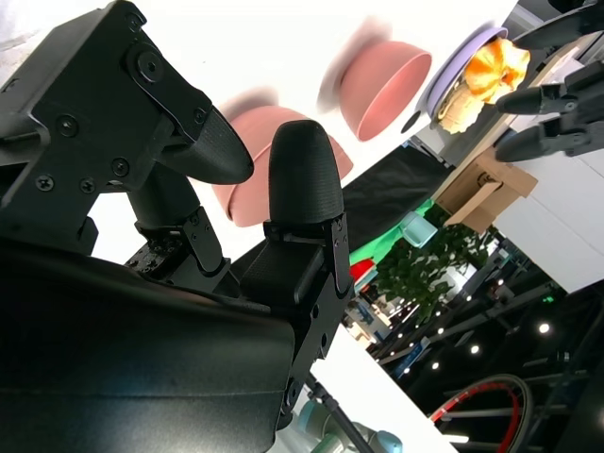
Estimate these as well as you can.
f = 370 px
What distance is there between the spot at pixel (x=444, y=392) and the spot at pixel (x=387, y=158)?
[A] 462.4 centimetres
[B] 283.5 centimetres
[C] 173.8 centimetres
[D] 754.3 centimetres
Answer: A
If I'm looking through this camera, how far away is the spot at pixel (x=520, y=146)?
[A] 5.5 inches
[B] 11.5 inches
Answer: B
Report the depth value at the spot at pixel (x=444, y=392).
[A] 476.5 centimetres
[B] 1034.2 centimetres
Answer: A
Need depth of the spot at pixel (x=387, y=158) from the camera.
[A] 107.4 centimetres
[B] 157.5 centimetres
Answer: A
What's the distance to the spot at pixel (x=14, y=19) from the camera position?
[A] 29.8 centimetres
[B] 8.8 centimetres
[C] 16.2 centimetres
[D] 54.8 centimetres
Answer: C
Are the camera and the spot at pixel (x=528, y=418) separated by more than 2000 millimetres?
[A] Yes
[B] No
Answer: A
